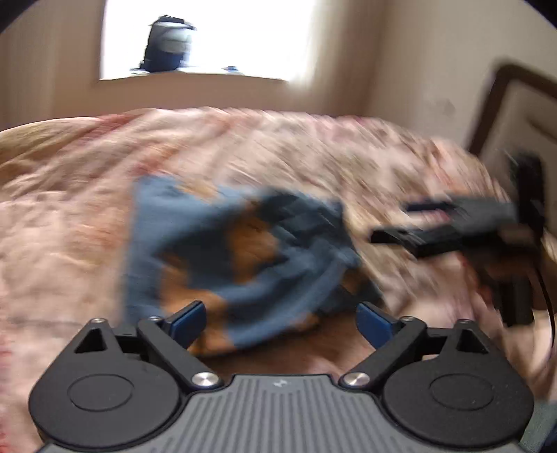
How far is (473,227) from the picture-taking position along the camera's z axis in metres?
0.161

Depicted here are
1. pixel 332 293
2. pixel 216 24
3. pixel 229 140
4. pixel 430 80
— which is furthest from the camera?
pixel 216 24

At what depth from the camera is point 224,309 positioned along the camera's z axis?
6.69 inches

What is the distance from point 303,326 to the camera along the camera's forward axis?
0.179 meters

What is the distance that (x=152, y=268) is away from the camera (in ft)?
0.561

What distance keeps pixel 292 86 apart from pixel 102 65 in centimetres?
125.4

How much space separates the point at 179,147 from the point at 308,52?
4.632 feet

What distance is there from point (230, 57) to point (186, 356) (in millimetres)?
2365

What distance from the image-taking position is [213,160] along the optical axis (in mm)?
350

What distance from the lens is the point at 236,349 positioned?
165mm

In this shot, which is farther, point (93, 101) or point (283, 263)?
point (93, 101)

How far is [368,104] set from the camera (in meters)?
1.576

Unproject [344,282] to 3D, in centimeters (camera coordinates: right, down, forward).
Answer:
(5.1, 3.3, 20.3)

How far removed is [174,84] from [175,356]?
1.681 metres

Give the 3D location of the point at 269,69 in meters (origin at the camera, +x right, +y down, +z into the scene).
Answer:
(-0.106, -1.524, 1.925)

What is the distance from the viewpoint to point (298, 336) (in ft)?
0.597

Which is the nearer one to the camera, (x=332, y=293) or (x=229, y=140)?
(x=332, y=293)
